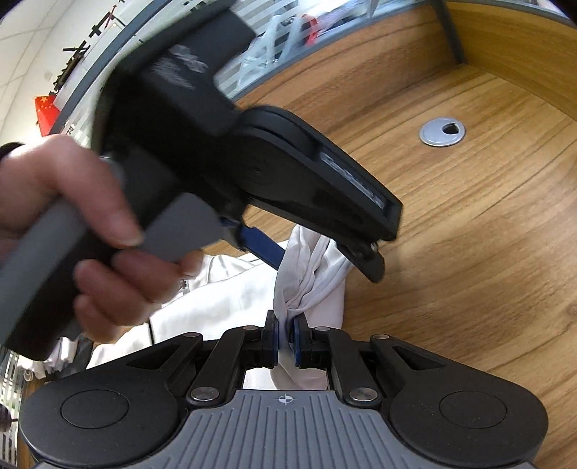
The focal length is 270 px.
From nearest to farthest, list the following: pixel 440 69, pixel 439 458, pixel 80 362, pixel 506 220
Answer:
pixel 439 458 → pixel 506 220 → pixel 440 69 → pixel 80 362

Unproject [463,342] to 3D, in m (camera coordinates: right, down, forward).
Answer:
(0.122, 0.063, 0.148)

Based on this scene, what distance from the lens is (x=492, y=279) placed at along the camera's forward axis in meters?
0.154

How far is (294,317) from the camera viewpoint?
12.1cm

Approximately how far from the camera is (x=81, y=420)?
3.8 cm

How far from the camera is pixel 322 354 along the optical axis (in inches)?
3.46

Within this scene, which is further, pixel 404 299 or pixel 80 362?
pixel 80 362

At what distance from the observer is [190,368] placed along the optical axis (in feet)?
0.234

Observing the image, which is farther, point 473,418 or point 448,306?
point 448,306

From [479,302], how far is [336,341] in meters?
0.138

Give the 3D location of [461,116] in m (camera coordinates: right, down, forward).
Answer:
(0.209, -0.159, 0.244)

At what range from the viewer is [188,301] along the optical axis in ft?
0.928

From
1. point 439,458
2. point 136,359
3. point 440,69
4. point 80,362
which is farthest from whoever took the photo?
point 80,362

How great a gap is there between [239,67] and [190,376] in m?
0.397

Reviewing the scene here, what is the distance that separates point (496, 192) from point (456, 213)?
4.5 cm

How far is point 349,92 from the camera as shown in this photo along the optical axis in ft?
1.126

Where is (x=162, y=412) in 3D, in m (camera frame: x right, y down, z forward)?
(-0.027, 0.035, 0.048)

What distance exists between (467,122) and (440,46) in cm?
17.6

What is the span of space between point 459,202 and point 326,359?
0.197m

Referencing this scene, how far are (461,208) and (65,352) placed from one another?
2.508 feet

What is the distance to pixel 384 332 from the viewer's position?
18.9cm

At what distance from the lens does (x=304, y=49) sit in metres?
0.301

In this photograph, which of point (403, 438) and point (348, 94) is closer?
point (403, 438)
